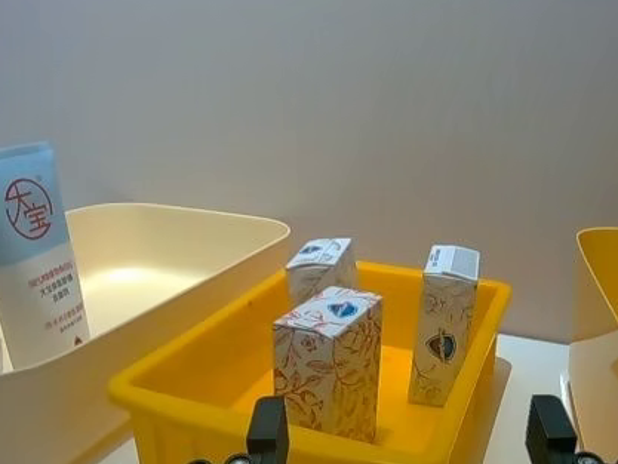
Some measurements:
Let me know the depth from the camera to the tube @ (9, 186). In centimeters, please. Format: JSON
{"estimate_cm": 35.7}
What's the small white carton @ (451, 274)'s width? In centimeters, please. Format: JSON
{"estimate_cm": 3.3}
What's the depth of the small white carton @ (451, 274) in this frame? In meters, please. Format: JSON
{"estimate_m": 0.372}
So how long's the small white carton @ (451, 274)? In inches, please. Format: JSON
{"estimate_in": 4.4}
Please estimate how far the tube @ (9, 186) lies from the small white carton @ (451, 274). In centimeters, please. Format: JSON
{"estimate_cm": 28.0}
